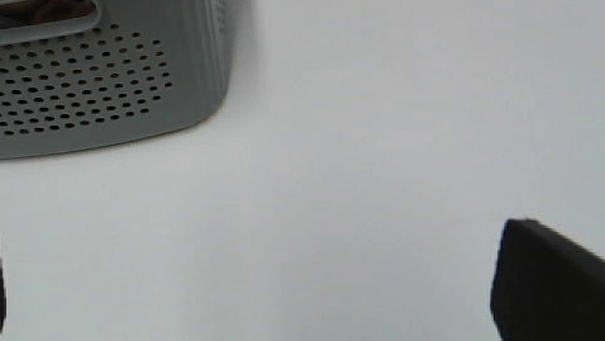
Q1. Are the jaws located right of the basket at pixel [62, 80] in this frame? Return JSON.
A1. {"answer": true}

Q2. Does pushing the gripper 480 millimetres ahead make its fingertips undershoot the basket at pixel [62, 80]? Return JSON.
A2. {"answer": false}

